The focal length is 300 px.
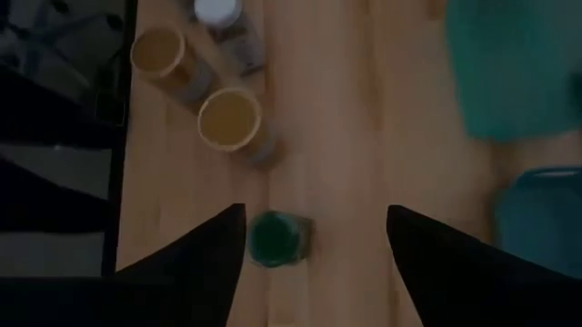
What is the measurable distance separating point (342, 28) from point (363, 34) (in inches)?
1.10

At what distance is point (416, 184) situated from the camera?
32.5cm

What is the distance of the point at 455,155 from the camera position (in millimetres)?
323

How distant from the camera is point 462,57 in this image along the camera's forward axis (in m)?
0.341

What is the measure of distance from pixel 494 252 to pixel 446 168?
28.0 centimetres

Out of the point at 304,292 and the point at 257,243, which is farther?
the point at 304,292

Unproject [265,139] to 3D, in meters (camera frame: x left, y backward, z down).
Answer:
(0.025, -0.271, -0.023)

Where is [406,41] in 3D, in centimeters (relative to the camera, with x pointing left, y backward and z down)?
(-13.5, -35.7, -14.9)

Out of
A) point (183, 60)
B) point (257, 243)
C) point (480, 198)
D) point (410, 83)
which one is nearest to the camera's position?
point (257, 243)

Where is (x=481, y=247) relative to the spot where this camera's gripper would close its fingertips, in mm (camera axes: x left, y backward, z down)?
(-36, 36, 2)

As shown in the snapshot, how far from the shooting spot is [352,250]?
32.3cm

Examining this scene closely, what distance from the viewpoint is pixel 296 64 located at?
14.83 inches

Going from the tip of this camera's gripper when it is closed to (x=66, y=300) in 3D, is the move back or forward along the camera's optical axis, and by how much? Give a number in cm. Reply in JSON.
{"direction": "back", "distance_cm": 7.4}

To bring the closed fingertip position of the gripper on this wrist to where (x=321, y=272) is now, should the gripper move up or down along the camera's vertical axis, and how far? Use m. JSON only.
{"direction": "down", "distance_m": 0.099}

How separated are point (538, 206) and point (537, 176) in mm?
50

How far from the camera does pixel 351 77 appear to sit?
1.183ft

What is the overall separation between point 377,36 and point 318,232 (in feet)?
0.814

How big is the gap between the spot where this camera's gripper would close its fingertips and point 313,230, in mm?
232

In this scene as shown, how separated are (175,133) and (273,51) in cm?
16.7

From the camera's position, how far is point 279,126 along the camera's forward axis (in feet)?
1.198

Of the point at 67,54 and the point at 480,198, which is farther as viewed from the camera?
the point at 67,54

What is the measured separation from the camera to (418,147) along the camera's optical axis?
1.087 ft

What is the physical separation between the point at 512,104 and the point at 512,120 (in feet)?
0.062

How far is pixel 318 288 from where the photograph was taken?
322 millimetres

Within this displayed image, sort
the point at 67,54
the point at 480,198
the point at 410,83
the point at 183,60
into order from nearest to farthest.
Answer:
the point at 183,60
the point at 480,198
the point at 410,83
the point at 67,54

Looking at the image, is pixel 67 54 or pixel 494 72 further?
pixel 67 54

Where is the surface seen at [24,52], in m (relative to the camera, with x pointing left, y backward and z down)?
(1.301, -1.420, -0.544)
